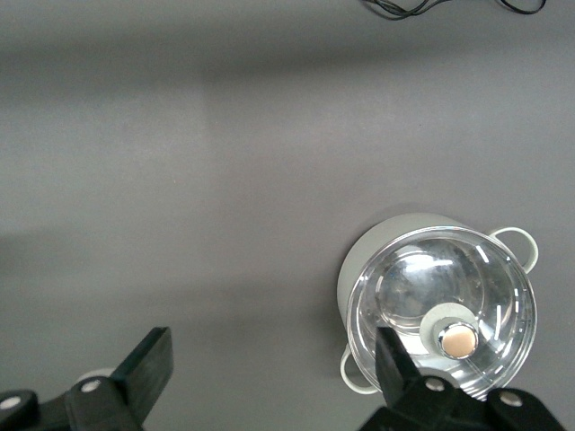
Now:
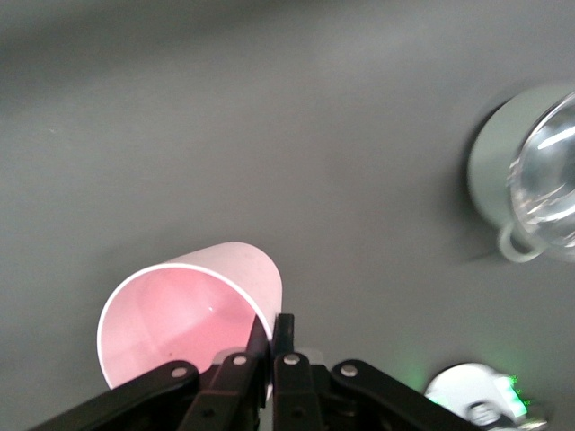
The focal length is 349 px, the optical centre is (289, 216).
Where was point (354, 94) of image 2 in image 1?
[239, 179]
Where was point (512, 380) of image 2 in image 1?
out of view
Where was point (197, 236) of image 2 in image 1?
[57, 281]
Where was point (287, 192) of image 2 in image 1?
[155, 259]
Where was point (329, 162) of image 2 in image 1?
[203, 239]
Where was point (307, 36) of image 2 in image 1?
[204, 116]
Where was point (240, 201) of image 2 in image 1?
[108, 256]
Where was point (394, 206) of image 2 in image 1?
[262, 299]
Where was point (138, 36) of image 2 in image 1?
[48, 80]
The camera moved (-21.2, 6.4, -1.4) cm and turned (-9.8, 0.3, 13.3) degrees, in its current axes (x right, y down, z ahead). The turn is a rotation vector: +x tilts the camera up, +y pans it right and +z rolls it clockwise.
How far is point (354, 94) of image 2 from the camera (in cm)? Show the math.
Same point in image 1: (239, 179)
Lens distortion: small
Corrected for the turn = (239, 179) rotated by (9.8, -0.3, -13.3) degrees = (221, 131)
Parallax in x = 221 − 354 = -133 px
Pixels from centre = 221 − 289 = -68 px
Depth = (focal length × move right − pixels from centre × move ahead) / parallax = (349 × (-21.2) − (-68) × (-1.4)) / (-133) = (-7398.8 − 95.2) / (-133) = -7494 / (-133) = 56.3 cm
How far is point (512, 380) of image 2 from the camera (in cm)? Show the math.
Same point in image 1: out of view, so can't triangulate
Depth by eye ≈ 71.4 cm
